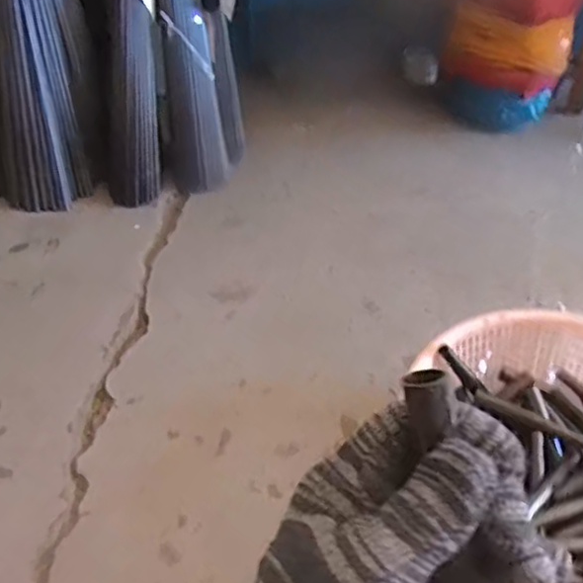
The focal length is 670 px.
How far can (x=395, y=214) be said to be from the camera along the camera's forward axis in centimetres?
129.3

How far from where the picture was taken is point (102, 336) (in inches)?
42.56

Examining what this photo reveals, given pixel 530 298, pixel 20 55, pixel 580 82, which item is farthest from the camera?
pixel 580 82

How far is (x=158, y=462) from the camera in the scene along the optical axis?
3.039ft

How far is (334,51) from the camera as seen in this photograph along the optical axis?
1755 millimetres

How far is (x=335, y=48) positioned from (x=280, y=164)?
1.649 ft

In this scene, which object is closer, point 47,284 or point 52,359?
point 52,359

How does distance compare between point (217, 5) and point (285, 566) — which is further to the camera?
point (217, 5)

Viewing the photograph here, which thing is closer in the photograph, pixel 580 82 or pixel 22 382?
pixel 22 382

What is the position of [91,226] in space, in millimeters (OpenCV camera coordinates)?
(-386, -125, 1277)

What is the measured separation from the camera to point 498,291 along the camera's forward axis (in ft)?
3.75

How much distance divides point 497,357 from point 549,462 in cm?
17.8

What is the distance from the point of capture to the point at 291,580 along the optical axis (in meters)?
0.22

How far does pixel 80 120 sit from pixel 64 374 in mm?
554

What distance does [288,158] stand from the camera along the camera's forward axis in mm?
1443

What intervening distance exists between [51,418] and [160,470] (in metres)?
0.19

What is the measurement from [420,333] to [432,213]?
308mm

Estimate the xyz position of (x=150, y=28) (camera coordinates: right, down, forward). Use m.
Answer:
(-0.266, -0.498, 1.243)

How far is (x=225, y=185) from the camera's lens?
1.42 metres

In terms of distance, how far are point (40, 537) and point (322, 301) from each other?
54.7 centimetres

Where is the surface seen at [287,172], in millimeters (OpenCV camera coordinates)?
(-10, -252, 1414)

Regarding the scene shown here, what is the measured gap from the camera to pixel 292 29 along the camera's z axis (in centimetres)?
173.8

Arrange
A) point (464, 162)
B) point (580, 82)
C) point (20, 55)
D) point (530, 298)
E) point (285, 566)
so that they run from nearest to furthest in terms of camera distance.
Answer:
point (285, 566) < point (530, 298) < point (20, 55) < point (464, 162) < point (580, 82)
